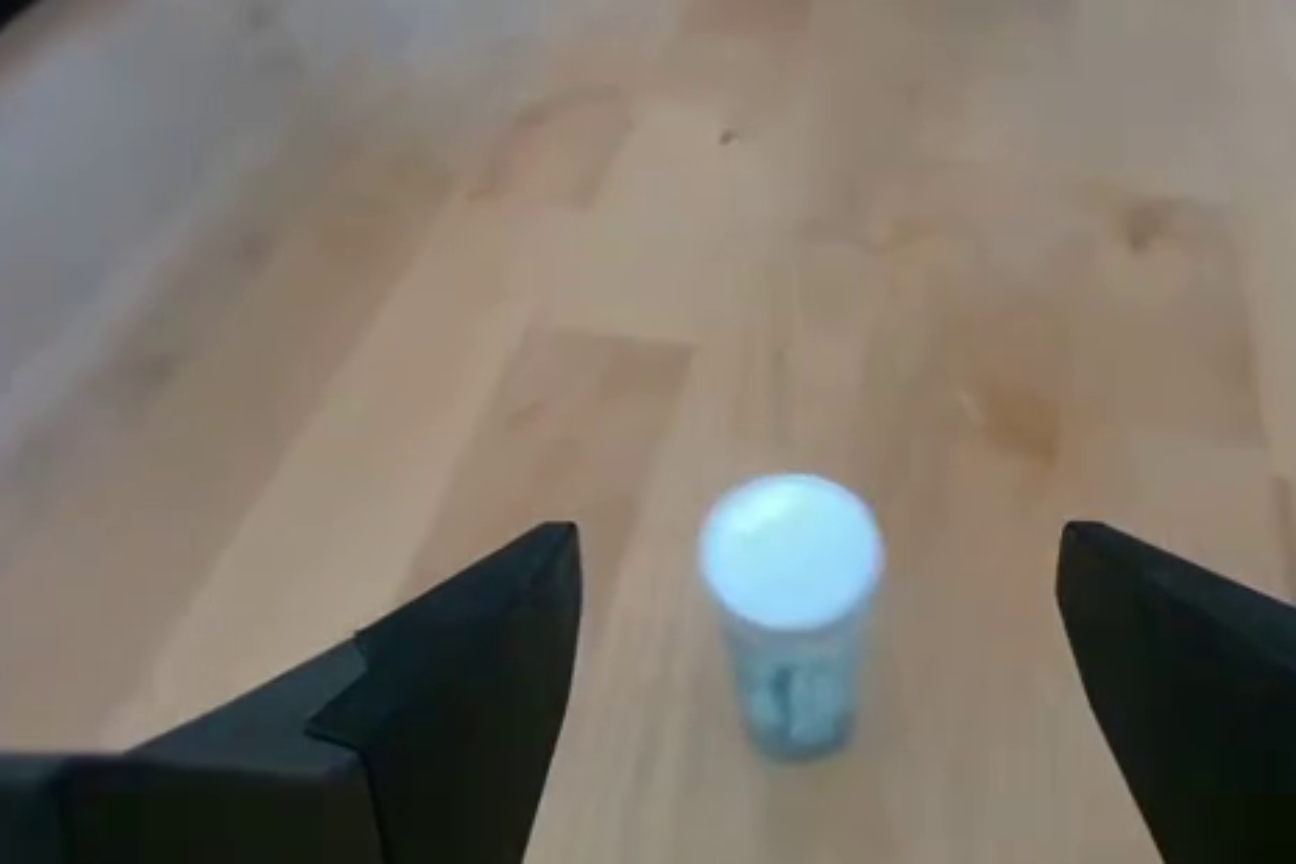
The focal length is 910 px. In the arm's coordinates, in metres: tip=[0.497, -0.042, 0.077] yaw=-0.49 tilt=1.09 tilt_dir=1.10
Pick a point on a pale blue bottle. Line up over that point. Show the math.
Pale blue bottle: at (792, 611)
Going straight down, the gripper lands at: (811, 653)
Offset right in the image ≈ -0.002 m
Offset up in the image ≈ 0.004 m
Image right, in the arm's axes = (cos(yaw), sin(yaw)) = (cos(-0.49), sin(-0.49)) = (0.882, -0.471)
Image up, in the arm's axes = (-sin(yaw), cos(yaw)) = (0.471, 0.882)
Move = offset right * image right + offset up * image up = -0.002 * (0.882, -0.471) + 0.004 * (0.471, 0.882) = (0.000, 0.004) m
Target = tip + move = (0.497, -0.042) + (0.000, 0.004) = (0.497, -0.038) m
Distance to move = sqrt(0.000^2 + 0.004^2) = 0.004 m
Lined up before moving (within 0.02 m)? 0.004 < 0.02, so yes
